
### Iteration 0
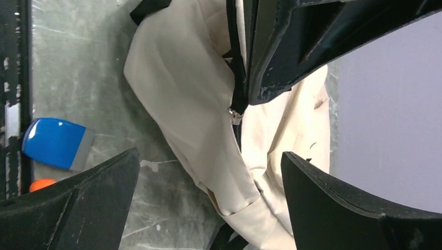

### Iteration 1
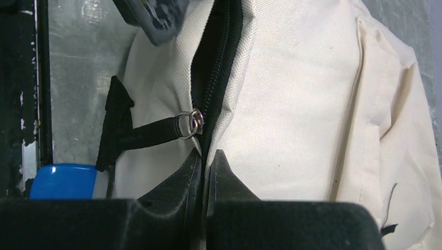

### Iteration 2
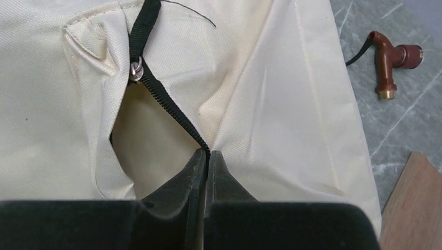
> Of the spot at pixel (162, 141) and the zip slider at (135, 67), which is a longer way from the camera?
the spot at pixel (162, 141)
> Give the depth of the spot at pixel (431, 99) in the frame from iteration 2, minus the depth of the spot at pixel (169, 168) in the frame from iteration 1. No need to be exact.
314 mm
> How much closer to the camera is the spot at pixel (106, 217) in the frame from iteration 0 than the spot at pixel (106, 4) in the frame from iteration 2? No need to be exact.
75 mm
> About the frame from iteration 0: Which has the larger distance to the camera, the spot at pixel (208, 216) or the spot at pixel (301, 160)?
the spot at pixel (208, 216)
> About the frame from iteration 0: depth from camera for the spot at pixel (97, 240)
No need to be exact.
100 mm
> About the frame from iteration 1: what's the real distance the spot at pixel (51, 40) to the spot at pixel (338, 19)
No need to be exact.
242 mm
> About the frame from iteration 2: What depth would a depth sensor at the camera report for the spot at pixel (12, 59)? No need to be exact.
170 mm
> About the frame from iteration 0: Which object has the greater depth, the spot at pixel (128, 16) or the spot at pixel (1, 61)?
the spot at pixel (128, 16)
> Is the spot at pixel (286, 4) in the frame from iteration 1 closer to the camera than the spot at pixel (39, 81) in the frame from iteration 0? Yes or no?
yes
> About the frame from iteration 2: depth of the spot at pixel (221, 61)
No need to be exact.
211 mm
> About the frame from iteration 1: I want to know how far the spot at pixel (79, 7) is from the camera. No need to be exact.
235 mm
